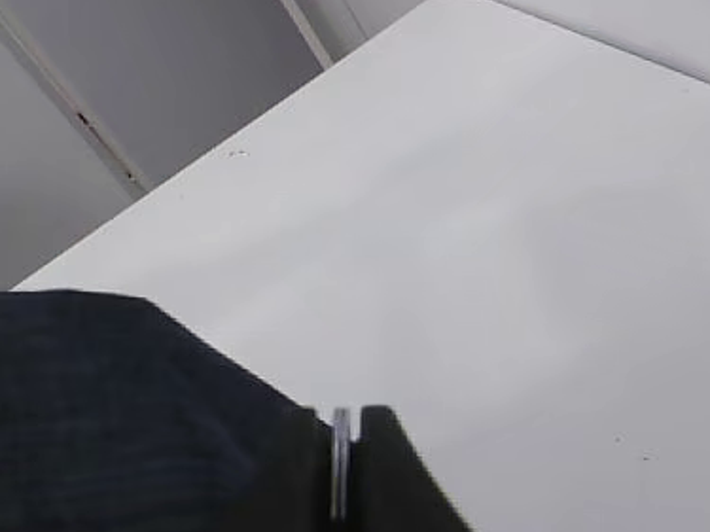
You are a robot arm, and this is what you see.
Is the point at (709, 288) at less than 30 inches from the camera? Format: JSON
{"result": true}

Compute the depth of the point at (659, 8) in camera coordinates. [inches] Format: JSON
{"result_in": 18.2}

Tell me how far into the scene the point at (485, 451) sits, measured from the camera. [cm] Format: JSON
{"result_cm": 35.3}

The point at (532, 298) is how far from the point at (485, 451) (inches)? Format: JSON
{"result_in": 3.3}

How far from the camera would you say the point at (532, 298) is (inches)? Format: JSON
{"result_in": 16.0}

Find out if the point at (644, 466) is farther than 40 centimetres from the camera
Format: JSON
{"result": false}

